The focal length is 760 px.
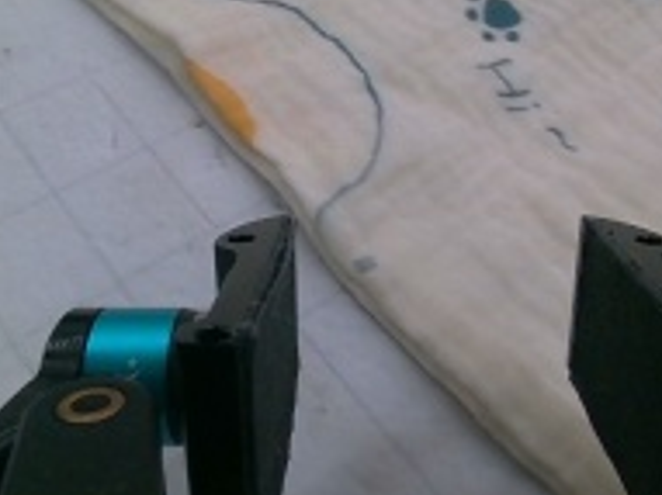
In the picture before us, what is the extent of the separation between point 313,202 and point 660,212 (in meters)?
0.07

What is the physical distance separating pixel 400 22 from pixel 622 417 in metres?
0.12

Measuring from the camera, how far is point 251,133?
0.521 feet

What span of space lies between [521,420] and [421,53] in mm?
91

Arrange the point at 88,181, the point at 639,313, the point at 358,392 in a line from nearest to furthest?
the point at 639,313 → the point at 358,392 → the point at 88,181

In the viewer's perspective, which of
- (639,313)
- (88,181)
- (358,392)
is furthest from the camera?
(88,181)

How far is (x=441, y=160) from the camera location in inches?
6.25

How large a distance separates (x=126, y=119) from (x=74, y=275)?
0.04 m

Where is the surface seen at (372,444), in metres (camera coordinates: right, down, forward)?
(0.007, 0.032, 0.124)

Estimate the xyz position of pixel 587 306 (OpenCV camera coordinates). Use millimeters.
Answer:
(34, 8, 97)

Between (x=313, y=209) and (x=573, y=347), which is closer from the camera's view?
(x=573, y=347)

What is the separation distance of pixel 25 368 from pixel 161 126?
0.06 meters

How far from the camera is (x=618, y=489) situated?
122 mm

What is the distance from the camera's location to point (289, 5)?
0.18 metres

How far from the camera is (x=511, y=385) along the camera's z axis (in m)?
0.13

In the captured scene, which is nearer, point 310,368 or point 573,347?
point 573,347

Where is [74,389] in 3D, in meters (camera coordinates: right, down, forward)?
(-0.024, 0.013, 0.071)

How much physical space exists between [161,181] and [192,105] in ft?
0.07

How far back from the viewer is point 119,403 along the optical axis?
0.07 meters

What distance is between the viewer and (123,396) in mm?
69

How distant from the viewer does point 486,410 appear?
0.422 ft

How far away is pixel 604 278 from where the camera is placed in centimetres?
9.2

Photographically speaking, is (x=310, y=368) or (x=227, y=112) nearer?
(x=310, y=368)
